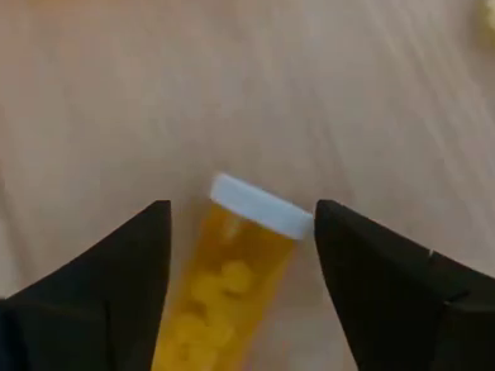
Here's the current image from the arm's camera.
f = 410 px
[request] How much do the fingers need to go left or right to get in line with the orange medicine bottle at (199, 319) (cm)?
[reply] Left 1.2 cm
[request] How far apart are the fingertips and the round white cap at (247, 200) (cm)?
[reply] About 1.2 cm
